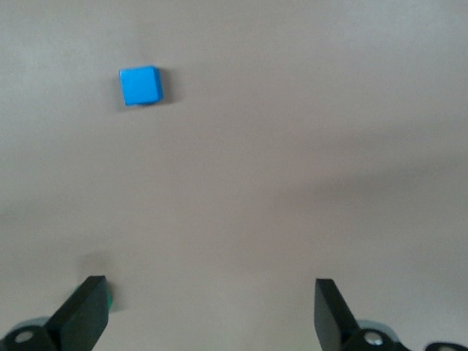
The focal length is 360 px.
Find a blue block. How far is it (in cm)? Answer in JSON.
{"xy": [141, 81], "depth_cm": 49.5}
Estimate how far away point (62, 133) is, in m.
0.546
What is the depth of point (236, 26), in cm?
52.8
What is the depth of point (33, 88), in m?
0.528
